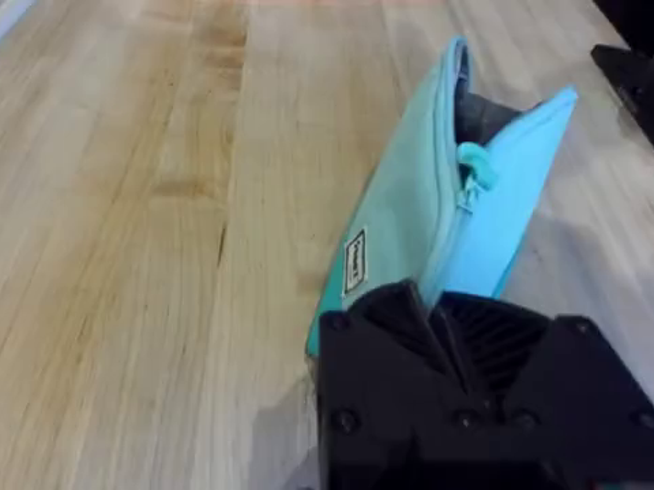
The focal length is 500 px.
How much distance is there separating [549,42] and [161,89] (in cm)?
44.0

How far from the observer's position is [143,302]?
0.838 feet

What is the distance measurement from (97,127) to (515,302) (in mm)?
294

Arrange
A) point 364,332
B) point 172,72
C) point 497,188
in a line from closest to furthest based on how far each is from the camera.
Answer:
point 364,332 → point 497,188 → point 172,72

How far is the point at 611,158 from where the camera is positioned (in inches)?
17.44

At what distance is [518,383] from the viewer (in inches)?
4.52

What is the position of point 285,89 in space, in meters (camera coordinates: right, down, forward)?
(-0.034, -0.126, 0.401)

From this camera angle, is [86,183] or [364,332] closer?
[364,332]

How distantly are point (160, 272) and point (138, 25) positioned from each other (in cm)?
25.6

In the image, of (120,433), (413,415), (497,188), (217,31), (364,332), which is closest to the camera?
(413,415)

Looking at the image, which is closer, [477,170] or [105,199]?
[477,170]

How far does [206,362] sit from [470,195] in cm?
14.8

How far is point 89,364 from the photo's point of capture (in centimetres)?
22.9

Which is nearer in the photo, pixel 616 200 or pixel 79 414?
pixel 79 414

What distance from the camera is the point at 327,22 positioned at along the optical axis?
0.487 m

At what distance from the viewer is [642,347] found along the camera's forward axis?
0.312 meters

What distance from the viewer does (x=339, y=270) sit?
0.271 meters

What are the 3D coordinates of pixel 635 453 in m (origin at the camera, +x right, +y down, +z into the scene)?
(0.057, 0.039, 0.093)

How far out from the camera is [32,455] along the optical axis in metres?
0.201

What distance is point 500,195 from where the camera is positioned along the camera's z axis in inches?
9.33

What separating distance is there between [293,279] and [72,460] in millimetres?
139

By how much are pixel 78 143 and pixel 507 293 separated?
0.289m

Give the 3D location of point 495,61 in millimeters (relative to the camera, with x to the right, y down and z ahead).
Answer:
(170, -185, 510)
